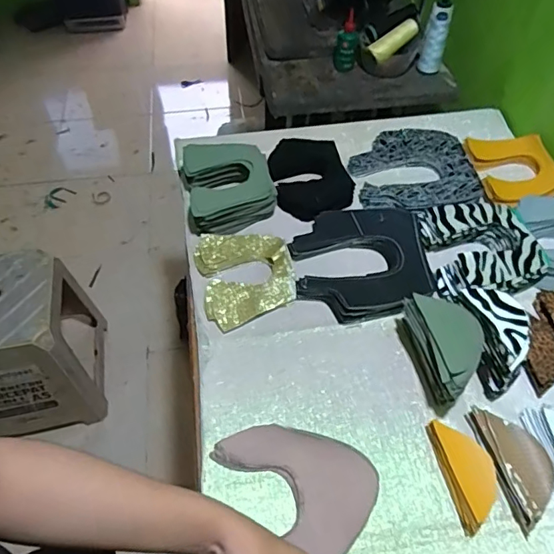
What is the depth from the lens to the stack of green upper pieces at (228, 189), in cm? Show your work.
Edge pixels: (185, 189), (276, 189)
True span parallel to the image plane: about 14.8 cm
Span in the image = 276 - 185 = 91 px
Focal length: about 500 px
Depth = focal length * true span / span in the image = 500 * 14.8 / 91 = 81.3 cm
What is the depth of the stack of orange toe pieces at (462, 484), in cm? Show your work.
Edge pixels: (431, 420), (475, 534)
True span parallel to the image plane: about 13.3 cm
Span in the image = sqrt((475 - 431)^2 + (534 - 420)^2) = 122 px
Depth = focal length * true span / span in the image = 500 * 13.3 / 122 = 54.5 cm
